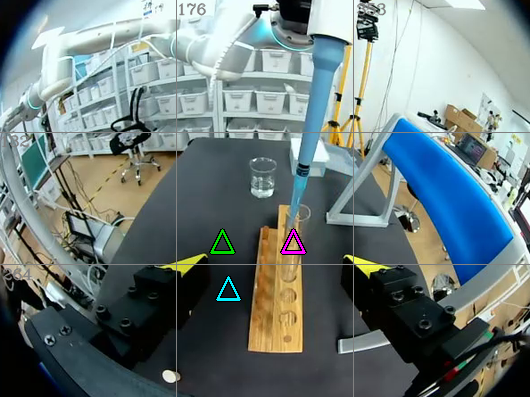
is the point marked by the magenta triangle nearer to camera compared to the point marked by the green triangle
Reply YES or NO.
YES.
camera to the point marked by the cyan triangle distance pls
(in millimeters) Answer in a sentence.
Its depth is about 298 mm.
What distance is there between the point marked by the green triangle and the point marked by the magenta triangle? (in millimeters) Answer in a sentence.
They're about 234 mm apart.
